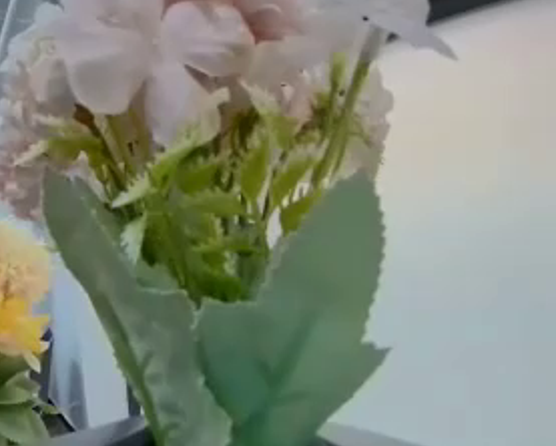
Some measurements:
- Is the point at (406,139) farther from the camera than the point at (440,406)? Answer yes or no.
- yes
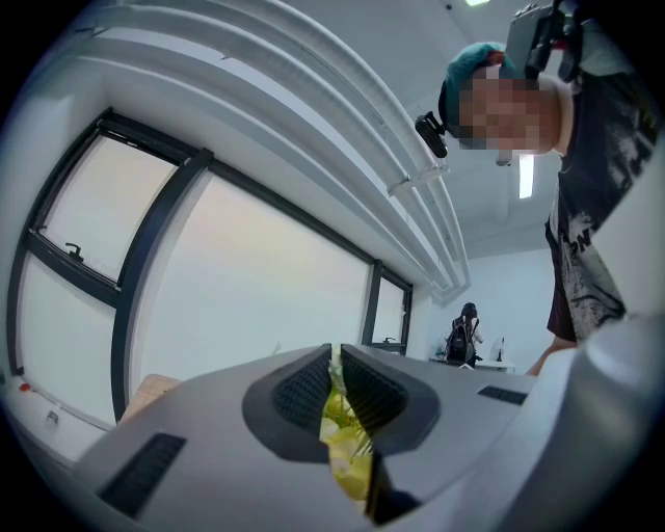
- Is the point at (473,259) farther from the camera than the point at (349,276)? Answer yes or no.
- yes
